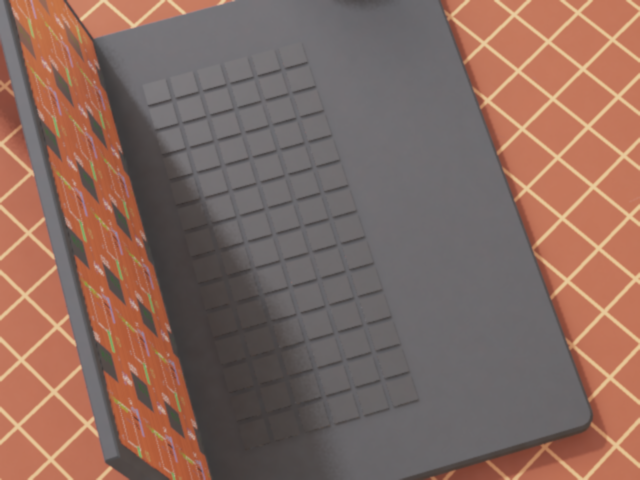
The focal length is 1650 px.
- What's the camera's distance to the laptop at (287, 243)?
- It's roughly 105.9 centimeters from the lens.
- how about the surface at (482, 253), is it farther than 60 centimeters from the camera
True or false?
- true
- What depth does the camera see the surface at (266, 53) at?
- It's about 111.2 centimeters away.
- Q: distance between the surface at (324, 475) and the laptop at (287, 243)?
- Approximately 15.4 centimeters.
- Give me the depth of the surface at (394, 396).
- Estimated at 101.7 centimeters.
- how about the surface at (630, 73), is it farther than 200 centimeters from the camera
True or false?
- false
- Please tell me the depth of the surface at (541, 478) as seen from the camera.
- Somewhere near 100.8 centimeters.
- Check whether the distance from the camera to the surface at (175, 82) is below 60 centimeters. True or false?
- false
